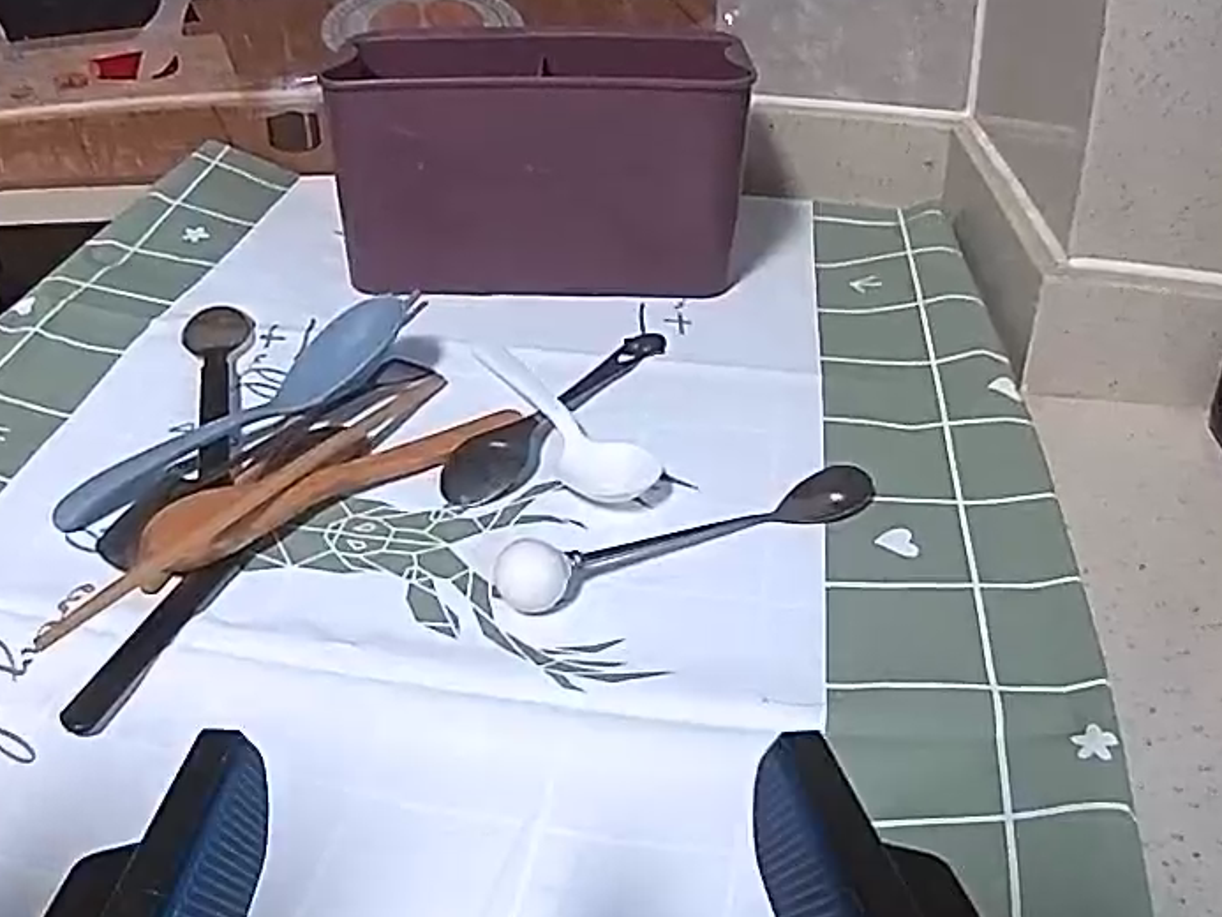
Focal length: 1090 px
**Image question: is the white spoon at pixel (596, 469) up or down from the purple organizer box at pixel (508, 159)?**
Down.

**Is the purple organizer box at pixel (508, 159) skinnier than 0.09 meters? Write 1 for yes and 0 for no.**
0

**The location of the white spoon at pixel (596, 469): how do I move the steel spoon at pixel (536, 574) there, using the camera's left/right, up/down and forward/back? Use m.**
Right: 0.022 meters, then up: 0.031 meters, then forward: 0.057 meters.

